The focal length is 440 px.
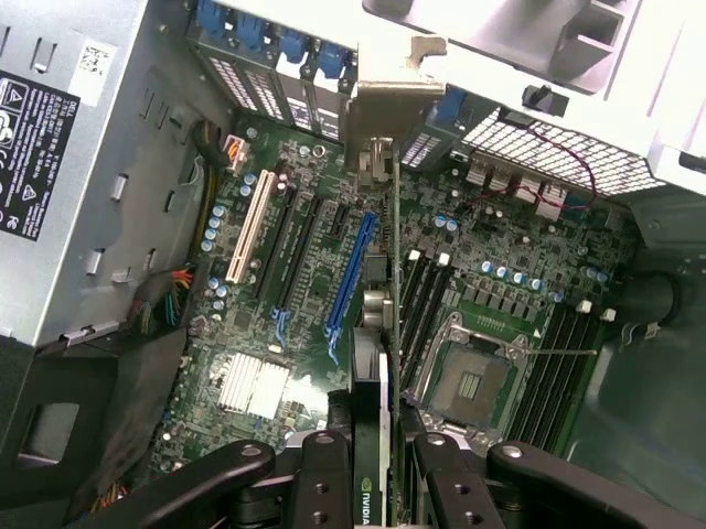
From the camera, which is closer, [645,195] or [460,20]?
[645,195]

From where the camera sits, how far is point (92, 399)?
211 mm

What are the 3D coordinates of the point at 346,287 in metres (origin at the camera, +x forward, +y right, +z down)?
(0.324, -0.004, 0.013)

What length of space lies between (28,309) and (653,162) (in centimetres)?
28.3

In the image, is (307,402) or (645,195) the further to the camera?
(307,402)

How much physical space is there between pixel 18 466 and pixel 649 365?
1.196 ft

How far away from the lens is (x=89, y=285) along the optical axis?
21.4 cm

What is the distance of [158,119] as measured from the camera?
0.736 feet

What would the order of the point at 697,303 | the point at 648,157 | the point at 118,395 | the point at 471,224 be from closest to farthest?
1. the point at 648,157
2. the point at 118,395
3. the point at 697,303
4. the point at 471,224

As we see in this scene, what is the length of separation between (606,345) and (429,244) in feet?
0.526

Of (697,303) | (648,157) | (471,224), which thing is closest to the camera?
(648,157)

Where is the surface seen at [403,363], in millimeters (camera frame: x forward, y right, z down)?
(335, 39, 72)

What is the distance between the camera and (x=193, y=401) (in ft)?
1.094

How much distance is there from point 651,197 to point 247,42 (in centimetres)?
25.1

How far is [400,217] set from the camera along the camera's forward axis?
33.3 cm

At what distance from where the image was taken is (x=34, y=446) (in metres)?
0.204

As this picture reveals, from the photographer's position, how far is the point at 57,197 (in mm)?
184

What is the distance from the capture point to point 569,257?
0.338m

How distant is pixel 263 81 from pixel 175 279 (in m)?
0.139

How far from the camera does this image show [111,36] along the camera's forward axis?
0.181 meters

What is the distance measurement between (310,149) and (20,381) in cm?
23.0

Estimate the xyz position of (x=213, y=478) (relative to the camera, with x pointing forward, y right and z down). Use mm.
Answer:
(86, -28, 42)

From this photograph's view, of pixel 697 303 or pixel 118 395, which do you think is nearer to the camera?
pixel 118 395
